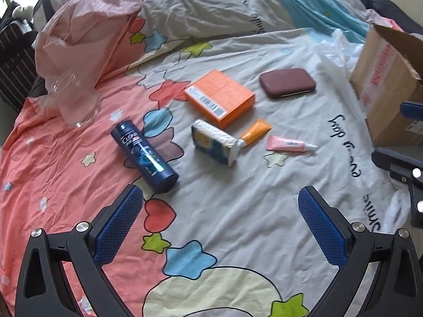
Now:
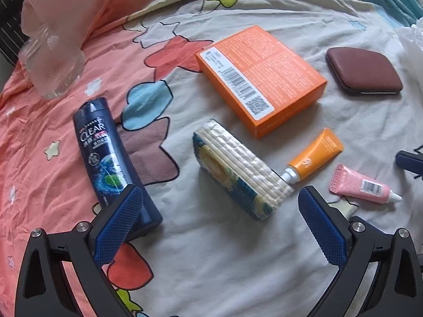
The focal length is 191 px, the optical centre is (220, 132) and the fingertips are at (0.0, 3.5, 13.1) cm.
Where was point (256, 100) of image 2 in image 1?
[218, 109]
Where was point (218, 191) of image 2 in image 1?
[206, 157]
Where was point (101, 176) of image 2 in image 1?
[142, 157]
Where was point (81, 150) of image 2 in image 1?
[124, 148]
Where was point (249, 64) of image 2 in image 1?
[213, 92]
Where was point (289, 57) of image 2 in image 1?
[234, 85]
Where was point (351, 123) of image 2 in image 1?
[276, 114]
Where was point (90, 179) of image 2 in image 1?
[133, 163]
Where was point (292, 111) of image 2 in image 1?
[237, 112]
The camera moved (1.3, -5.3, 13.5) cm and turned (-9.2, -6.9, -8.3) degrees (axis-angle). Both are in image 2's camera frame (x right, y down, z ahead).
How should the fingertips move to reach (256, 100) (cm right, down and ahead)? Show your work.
Same point in image 1: (218, 109)
Lens distortion: small
Corrected for the turn = (218, 109) rotated by (9.2, 6.9, 8.3) degrees = (247, 78)
Parallax in y = 78 - 100 = -22 px
Pixels from centre = 78 - 132 = -54 px
Depth = (focal length * move down - pixels from centre * move ahead) / parallax = (191 * (-5.3) - (-54) * 13.5) / (-22) = (-1012.3 - (-729)) / (-22) = -283.3 / (-22) = 12.9 cm
Right of the camera = (x - centre x) * depth / focal length = (256 - 220) * 12.9 / 191 = 2.4 cm
Down from the camera = (y - centre y) * depth / focal length = (100 - 132) * 12.9 / 191 = -2.2 cm
Offset = (right, down, depth) - fingertips = (2.4, -2.2, 12.9) - (0.0, 3.5, 13.1) = (2.4, -5.7, -0.2) cm
Would closing now pinch that exact spot? no
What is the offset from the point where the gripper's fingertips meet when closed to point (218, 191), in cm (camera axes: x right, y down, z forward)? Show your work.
Same point in image 1: (206, 157)
Lens distortion: small
Corrected for the turn = (206, 157) rotated by (9.2, 6.9, 8.3) degrees = (228, 126)
Parallax in y = 126 - 191 = -65 px
Pixels from centre = 126 - 132 = -6 px
Depth = (focal length * move down - pixels from centre * move ahead) / parallax = (191 * (-5.3) - (-6) * 13.5) / (-65) = (-1012.3 - (-81)) / (-65) = -931.3 / (-65) = 14.3 cm
Right of the camera = (x - centre x) * depth / focal length = (218 - 220) * 14.3 / 191 = -0.1 cm
Down from the camera = (y - centre y) * depth / focal length = (191 - 132) * 14.3 / 191 = 4.4 cm
Offset = (right, down, depth) - fingertips = (-0.1, 4.4, 14.3) - (0.0, 3.5, 13.1) = (-0.1, 0.9, 1.2) cm
Would closing now pinch that exact spot? maybe
